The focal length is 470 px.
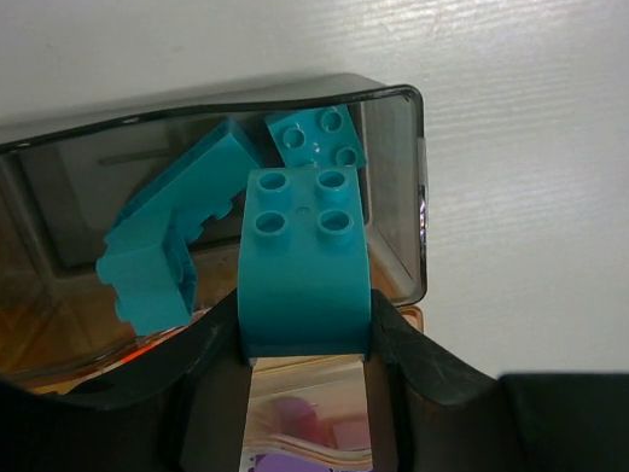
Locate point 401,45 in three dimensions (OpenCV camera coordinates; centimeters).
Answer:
(3.6, -8.0, 19.7)

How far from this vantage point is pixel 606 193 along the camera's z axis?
24.2 cm

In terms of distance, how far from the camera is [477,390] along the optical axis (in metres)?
0.071

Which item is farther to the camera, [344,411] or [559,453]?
[344,411]

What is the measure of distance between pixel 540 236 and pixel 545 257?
15 mm

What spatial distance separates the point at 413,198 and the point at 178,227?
0.281 ft

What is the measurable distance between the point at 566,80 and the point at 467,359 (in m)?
0.161

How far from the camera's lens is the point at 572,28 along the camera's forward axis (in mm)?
204

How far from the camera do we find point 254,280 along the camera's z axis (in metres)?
0.116

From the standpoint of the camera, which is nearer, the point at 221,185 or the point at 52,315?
the point at 221,185

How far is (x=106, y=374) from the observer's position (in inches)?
3.23

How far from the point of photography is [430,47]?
19.9 centimetres

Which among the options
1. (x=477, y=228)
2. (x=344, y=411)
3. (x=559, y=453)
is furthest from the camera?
(x=344, y=411)

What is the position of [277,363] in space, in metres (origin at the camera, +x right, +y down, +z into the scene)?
(-0.020, 0.070, 0.257)

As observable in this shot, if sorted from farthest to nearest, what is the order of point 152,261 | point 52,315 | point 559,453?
point 52,315
point 152,261
point 559,453

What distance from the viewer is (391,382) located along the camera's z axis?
76mm

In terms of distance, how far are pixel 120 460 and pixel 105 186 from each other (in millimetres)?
168

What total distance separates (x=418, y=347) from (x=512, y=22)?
0.168m

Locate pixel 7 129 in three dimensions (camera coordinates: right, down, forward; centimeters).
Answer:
(-11.5, -4.0, 17.9)

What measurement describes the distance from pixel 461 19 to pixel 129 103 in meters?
0.141

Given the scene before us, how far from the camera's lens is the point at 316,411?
10.33 inches

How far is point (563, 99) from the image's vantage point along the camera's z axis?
0.712ft

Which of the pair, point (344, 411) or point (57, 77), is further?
point (344, 411)
